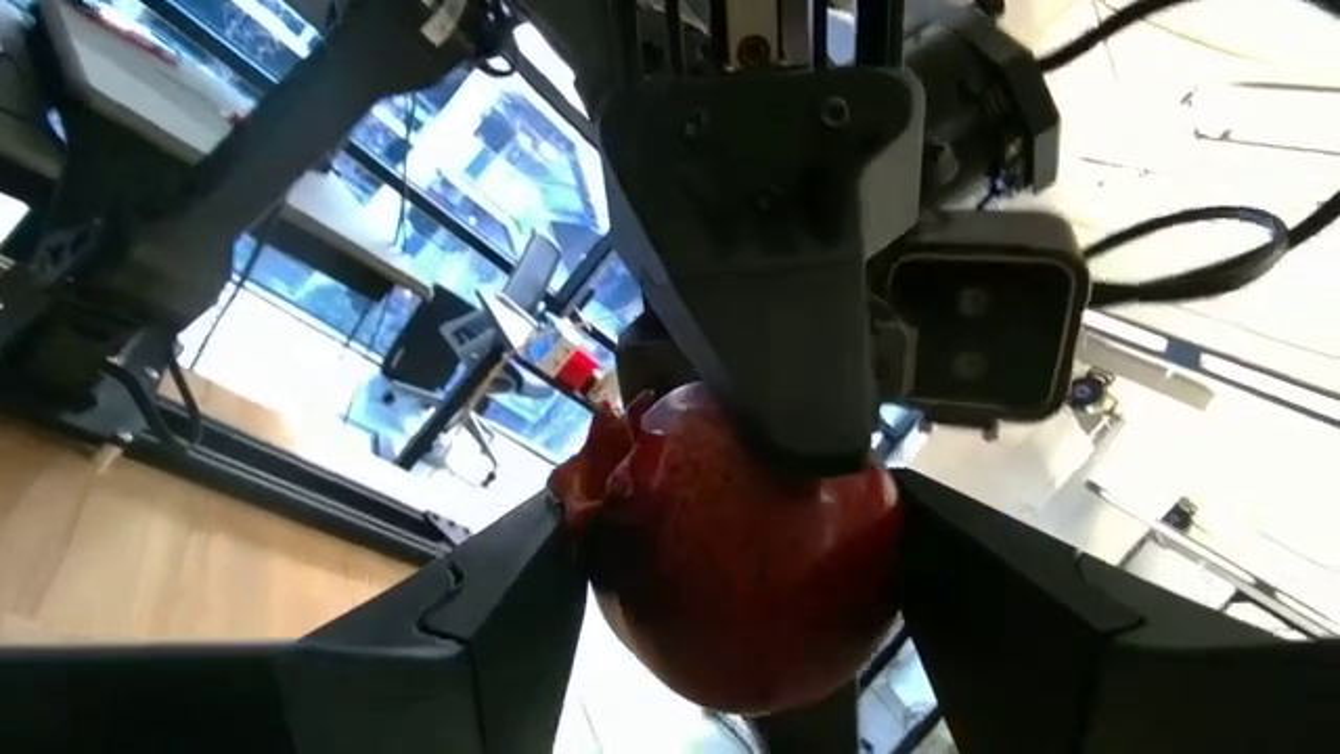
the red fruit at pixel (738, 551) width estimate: 3 cm.
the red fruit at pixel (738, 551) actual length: 5 cm.
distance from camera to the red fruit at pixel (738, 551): 8 cm.
